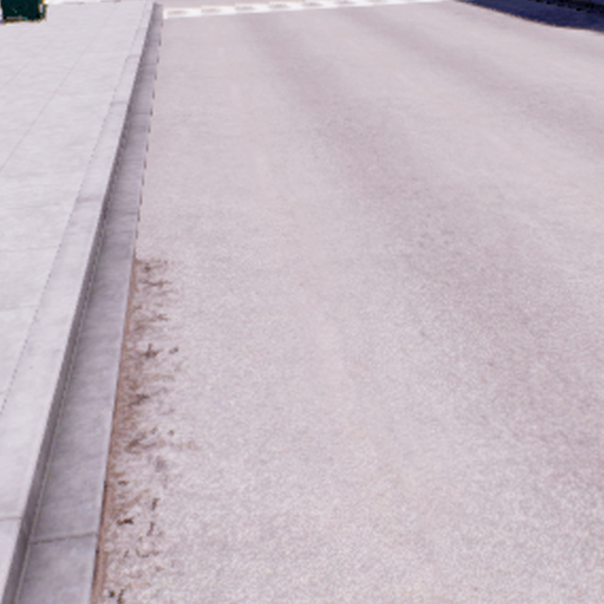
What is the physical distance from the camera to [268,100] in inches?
527

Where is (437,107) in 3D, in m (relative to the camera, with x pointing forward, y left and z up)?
(12.48, -2.55, 3.71)

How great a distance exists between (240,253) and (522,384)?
3.40 m

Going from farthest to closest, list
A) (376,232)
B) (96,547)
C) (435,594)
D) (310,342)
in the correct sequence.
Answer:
(376,232), (310,342), (96,547), (435,594)

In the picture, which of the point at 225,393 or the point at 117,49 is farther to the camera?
the point at 117,49

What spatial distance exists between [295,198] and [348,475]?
4920 millimetres

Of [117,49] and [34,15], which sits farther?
[34,15]

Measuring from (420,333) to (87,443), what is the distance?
9.41 ft

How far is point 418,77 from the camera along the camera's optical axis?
48.3 feet

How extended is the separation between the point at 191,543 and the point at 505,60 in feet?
49.1

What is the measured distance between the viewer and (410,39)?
19114 mm

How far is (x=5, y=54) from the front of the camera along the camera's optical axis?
1799 centimetres

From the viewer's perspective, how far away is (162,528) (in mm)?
4269

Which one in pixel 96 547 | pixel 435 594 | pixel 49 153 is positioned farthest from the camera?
pixel 49 153

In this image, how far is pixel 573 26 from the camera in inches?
786

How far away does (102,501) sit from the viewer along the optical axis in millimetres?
4400

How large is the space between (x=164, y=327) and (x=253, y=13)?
2258 centimetres

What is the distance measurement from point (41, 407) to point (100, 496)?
33.4 inches

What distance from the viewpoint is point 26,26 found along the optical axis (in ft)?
75.1

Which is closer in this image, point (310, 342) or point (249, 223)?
point (310, 342)

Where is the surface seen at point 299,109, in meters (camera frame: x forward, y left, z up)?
(12.72, 0.04, 3.75)

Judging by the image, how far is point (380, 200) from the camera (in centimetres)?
863

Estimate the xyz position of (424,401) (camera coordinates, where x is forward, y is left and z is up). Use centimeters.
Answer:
(520, -92, -72)
